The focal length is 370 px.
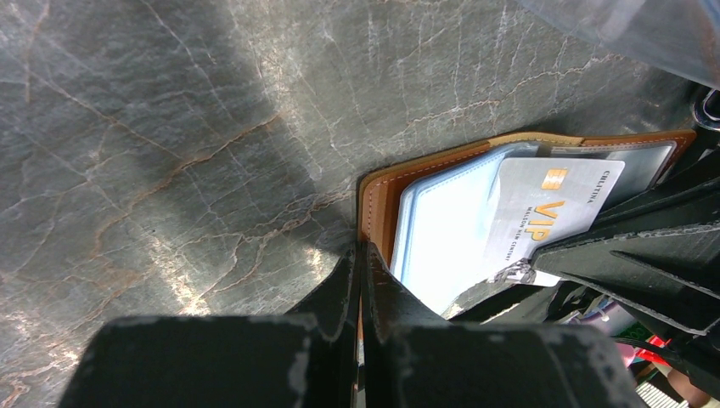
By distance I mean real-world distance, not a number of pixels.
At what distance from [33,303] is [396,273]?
12.1cm

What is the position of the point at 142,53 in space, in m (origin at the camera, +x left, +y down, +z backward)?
(0.047, -0.032, -0.077)

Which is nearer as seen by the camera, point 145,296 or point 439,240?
point 145,296

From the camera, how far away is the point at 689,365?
0.289 metres

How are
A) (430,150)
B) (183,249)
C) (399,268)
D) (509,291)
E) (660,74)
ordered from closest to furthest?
(183,249), (430,150), (399,268), (660,74), (509,291)

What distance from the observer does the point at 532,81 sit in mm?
141

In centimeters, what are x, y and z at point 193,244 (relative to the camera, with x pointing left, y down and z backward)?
(5.3, 1.2, -11.2)

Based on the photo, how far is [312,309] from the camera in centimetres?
8.2

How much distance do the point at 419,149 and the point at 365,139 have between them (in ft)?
0.081

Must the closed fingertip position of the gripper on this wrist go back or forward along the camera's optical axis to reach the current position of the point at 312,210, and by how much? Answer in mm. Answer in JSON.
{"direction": "back", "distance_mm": 22}

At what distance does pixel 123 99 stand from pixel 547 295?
32.3 cm

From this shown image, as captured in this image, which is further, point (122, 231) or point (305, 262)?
point (305, 262)

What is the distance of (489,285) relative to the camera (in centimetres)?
24.1

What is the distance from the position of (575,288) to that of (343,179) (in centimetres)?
27.3

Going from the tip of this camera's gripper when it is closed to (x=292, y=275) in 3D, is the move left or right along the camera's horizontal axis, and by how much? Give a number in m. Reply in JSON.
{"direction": "left", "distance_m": 0.027}

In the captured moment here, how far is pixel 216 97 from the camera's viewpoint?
0.089 meters

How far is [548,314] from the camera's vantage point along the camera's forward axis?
33.6cm

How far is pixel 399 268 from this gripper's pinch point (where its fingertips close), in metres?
0.021

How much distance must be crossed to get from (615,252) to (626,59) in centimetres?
8.8

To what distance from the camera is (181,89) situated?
0.085 metres

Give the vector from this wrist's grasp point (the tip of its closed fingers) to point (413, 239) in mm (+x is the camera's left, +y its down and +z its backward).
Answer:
(-21, -5, 0)

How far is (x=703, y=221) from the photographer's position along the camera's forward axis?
0.150 metres

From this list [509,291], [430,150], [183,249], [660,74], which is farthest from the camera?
[509,291]

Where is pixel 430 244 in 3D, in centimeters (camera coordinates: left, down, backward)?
(-2.8, 1.7, -15.9)

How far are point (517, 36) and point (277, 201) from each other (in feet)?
0.319

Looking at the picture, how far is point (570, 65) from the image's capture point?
146 millimetres

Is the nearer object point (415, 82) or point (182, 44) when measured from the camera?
point (182, 44)
